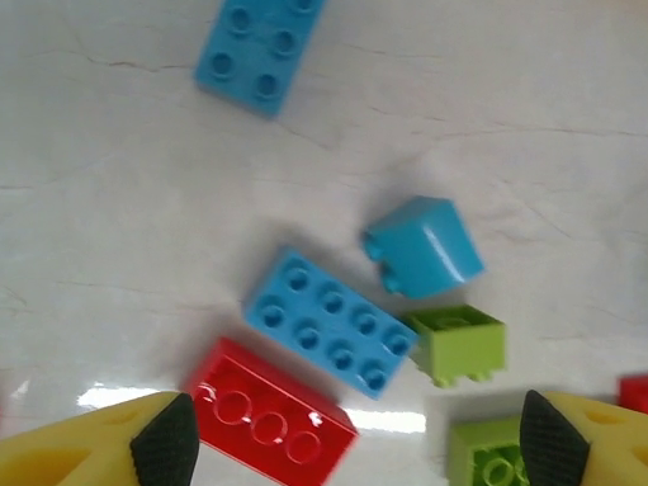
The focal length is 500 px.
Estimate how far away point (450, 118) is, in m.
0.21
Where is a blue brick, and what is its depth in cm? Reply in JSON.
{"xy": [330, 321], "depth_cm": 18.8}
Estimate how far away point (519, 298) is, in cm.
23.2
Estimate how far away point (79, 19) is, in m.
0.17
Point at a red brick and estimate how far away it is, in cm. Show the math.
Position in the image: (272, 416)
Opposite edges: (240, 461), (291, 378)
Size in pixels = √((291 - 240)² + (461 - 378)²) = 97 px
Physical size ≈ 3.4 cm
Depth = focal length × physical size / size in pixels = 500 × 3.4 / 97 = 17.5 cm
